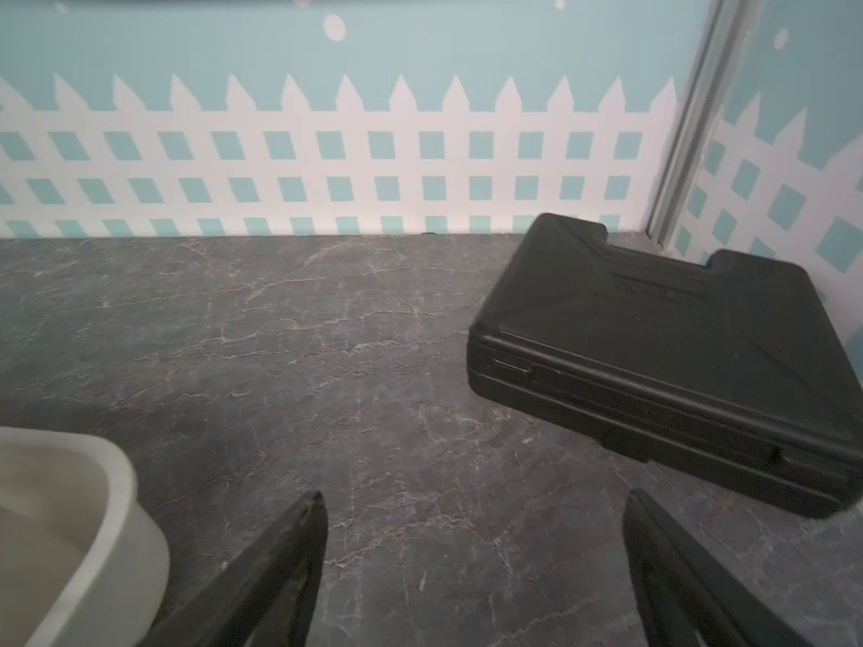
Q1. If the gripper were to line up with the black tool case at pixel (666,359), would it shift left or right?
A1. right

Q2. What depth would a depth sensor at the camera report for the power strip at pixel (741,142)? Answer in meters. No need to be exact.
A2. not in the image

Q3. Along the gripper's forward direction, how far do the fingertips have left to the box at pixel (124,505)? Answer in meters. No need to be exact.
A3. 0.03 metres

